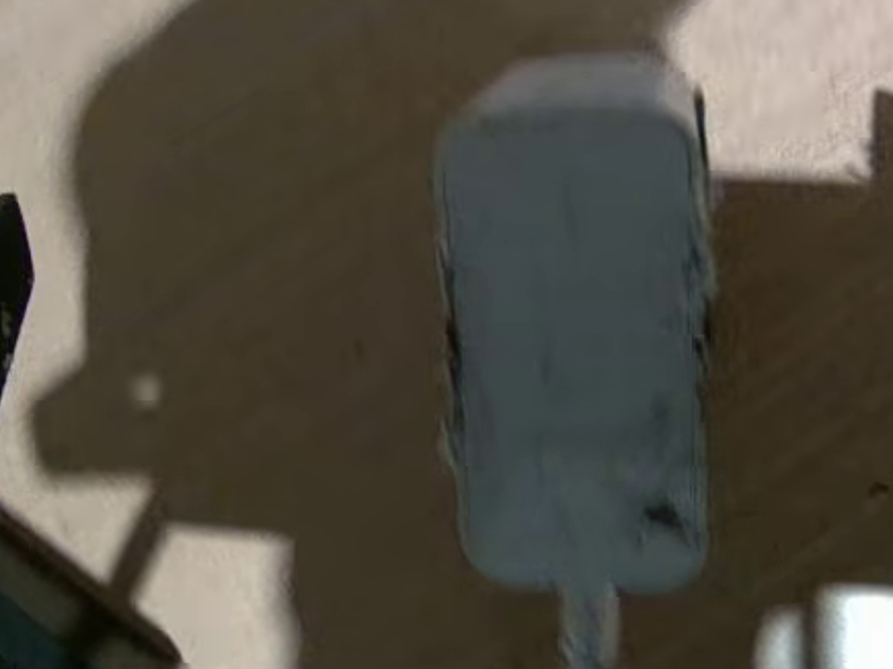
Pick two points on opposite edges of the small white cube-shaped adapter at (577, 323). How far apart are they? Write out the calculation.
Real size ≈ 2.7 cm
Edge pixels: (449, 327), (704, 321)
Apparent size = √((704 − 449)² + (327 − 321)²) = 255 px
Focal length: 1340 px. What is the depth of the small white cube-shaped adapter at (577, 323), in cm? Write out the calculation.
Distance = focal length × real size ÷ apparent size = 1340 × 2.7 ÷ 255 = 14.2 cm
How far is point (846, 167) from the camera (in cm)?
18.7
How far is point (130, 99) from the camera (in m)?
0.21
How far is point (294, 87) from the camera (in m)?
0.20
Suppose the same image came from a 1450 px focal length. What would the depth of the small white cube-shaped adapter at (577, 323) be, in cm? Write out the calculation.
Distance = focal length × real size ÷ apparent size = 1450 × 2.7 ÷ 255 = 15.4 cm
